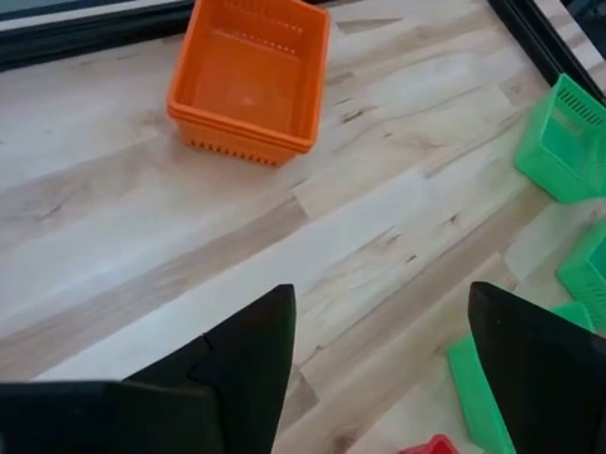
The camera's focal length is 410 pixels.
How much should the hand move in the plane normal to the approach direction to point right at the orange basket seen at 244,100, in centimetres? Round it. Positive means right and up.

-11, 4

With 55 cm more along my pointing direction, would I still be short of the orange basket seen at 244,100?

no

